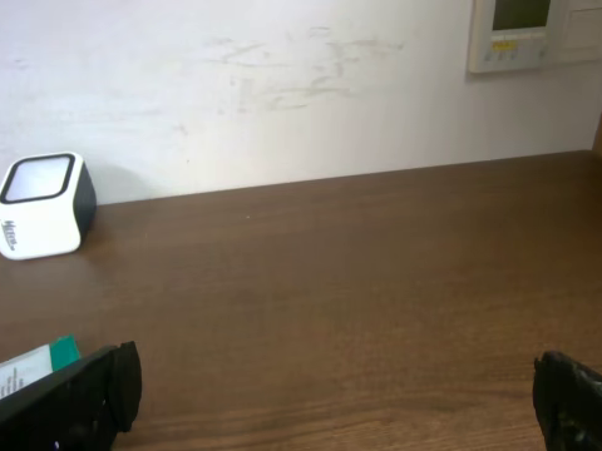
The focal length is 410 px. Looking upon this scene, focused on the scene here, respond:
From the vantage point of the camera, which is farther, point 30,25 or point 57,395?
point 30,25

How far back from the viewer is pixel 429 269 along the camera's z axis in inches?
16.03

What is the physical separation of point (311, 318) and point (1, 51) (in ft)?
1.640

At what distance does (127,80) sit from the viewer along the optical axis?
1.774 ft

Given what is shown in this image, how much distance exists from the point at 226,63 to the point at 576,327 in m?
0.494

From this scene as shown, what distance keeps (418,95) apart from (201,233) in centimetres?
36.4

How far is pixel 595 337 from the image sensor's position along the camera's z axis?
311 mm

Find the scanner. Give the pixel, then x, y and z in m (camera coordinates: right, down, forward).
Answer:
(42, 206), at (-0.294, -0.022, 0.479)

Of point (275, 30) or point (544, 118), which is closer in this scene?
point (275, 30)

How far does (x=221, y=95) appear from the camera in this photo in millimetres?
560

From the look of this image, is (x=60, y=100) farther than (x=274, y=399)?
Yes

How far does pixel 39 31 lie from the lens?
0.507 m

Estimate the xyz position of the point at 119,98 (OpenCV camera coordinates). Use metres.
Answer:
(-0.239, -0.169, 0.551)

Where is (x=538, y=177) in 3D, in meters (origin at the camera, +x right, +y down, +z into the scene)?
(0.354, -0.072, 0.581)

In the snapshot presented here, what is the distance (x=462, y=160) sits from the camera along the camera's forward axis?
0.644 m

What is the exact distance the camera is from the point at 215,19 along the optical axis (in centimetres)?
51.4

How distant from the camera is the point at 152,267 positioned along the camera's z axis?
0.459 m

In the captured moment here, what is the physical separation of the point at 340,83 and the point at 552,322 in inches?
15.77
